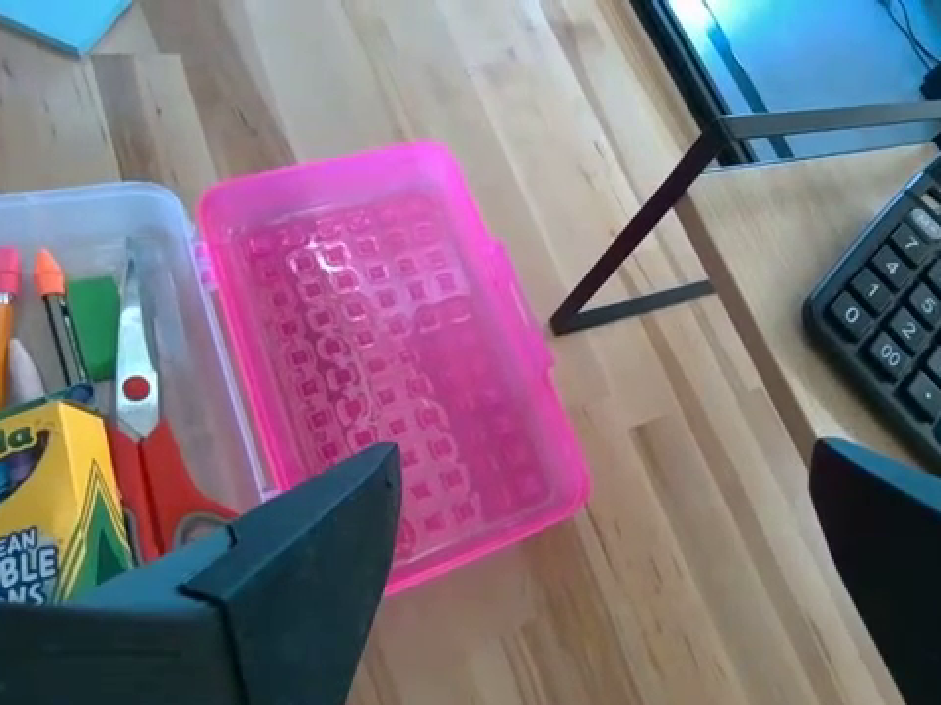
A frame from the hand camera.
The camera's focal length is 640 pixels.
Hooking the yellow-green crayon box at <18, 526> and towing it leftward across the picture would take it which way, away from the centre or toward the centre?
Away from the centre

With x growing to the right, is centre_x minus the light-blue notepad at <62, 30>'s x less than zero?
No

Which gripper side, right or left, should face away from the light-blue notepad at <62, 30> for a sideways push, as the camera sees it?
Right

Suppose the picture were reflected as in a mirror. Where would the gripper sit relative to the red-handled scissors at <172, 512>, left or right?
Left

